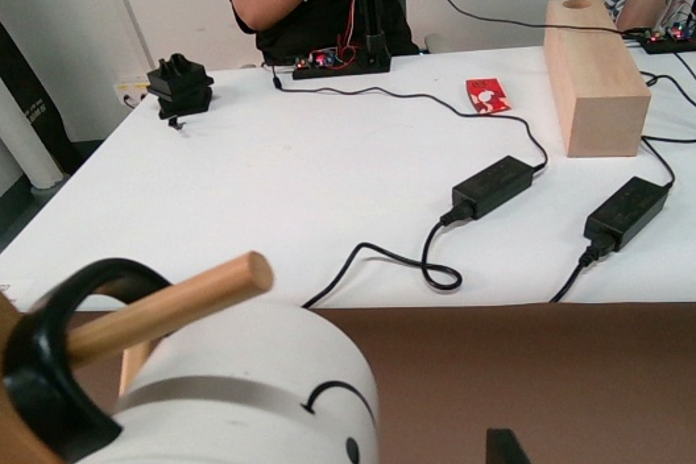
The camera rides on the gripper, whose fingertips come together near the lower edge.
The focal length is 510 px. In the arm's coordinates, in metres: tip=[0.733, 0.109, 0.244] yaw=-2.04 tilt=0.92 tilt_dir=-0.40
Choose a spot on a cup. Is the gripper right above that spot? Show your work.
Cup: pixel (230, 434)
Spot straight below the gripper: (338, 442)
Offset right in the image ≈ -0.019 m
Offset up in the image ≈ -0.018 m
Image right, in the arm's axes = (cos(yaw), sin(yaw)) = (cos(-2.04), sin(-2.04)) = (-0.452, -0.892)
Image up, in the arm's axes = (-sin(yaw), cos(yaw)) = (0.892, -0.452)
Move = offset right · image right + offset up · image up = -0.019 · (-0.452, -0.892) + (-0.018) · (0.892, -0.452) = (-0.007, 0.025) m
Goal = tip + move = (0.733, 0.109) + (-0.007, 0.025) = (0.726, 0.134) m
Length of the move = √((-0.007)² + 0.025²) = 0.026 m
Lined up (within 0.02 m)? 0.026 ≥ 0.02, so no
